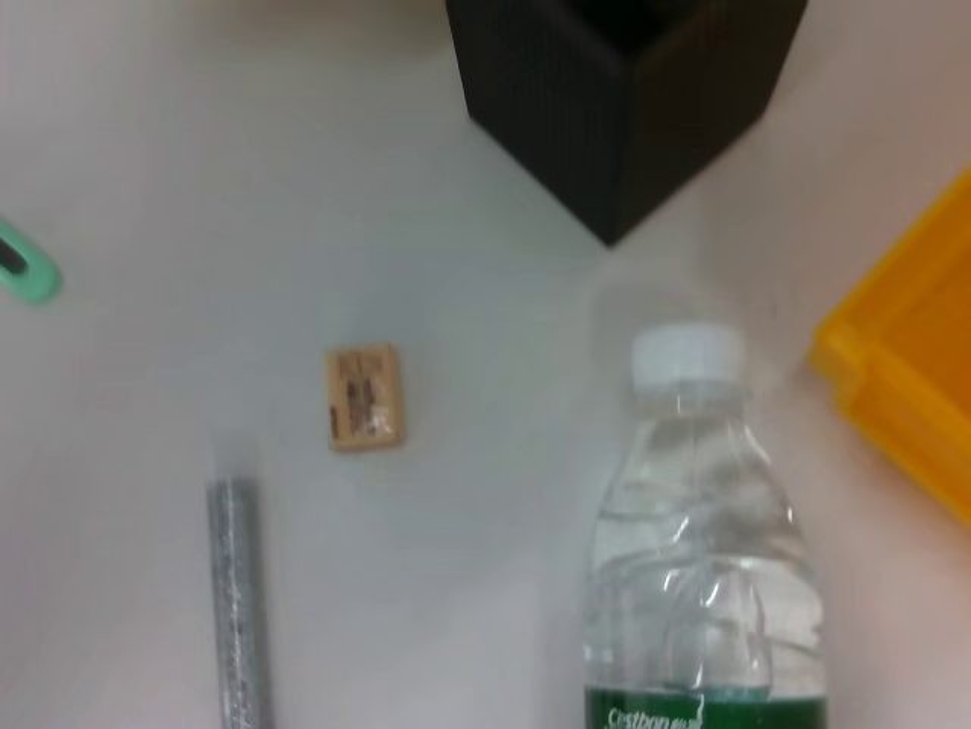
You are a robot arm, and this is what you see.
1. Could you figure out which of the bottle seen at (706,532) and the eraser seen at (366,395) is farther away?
the eraser
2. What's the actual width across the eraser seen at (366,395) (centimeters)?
2cm
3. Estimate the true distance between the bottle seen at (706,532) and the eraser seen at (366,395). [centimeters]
11cm
